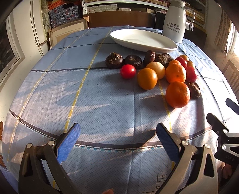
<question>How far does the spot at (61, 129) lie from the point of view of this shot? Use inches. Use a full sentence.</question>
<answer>The z-distance from the camera to the spot at (61, 129) is 4.6 in.</answer>
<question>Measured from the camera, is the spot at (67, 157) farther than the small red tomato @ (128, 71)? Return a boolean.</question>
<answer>false</answer>
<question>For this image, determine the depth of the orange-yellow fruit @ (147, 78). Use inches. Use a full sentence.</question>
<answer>Measured from the camera, the orange-yellow fruit @ (147, 78) is 5.6 in away.</answer>
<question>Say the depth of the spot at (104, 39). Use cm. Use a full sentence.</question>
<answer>Measured from the camera, the spot at (104, 39) is 33.1 cm away.</answer>
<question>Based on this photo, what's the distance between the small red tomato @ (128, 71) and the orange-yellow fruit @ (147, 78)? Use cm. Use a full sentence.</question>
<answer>The segment joining the small red tomato @ (128, 71) and the orange-yellow fruit @ (147, 78) has a length of 4.0 cm.</answer>
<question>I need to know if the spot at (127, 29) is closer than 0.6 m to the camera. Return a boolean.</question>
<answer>true</answer>
